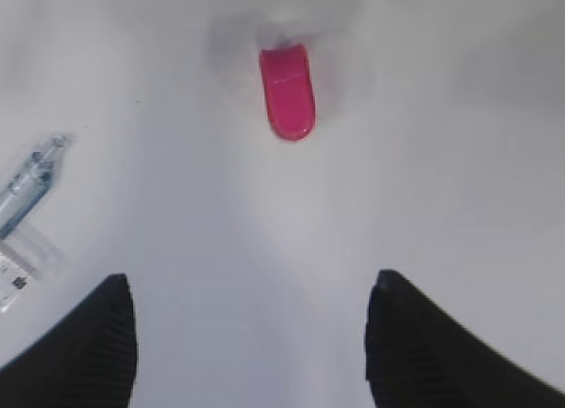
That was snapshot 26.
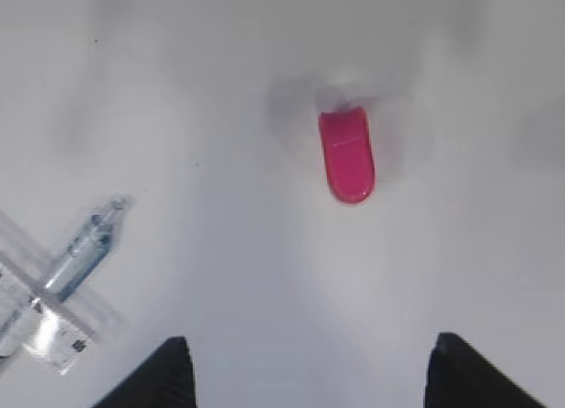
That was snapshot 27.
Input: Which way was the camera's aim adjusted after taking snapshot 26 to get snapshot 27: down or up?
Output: up
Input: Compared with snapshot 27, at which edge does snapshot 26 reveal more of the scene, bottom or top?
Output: bottom
